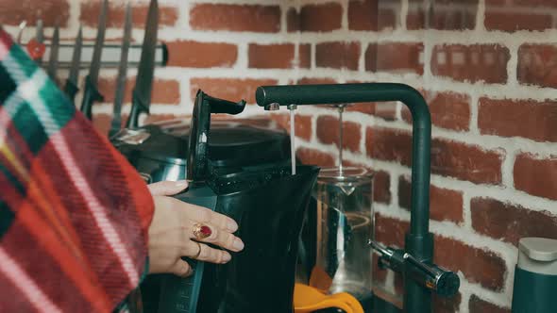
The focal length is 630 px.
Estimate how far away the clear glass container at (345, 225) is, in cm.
95.8
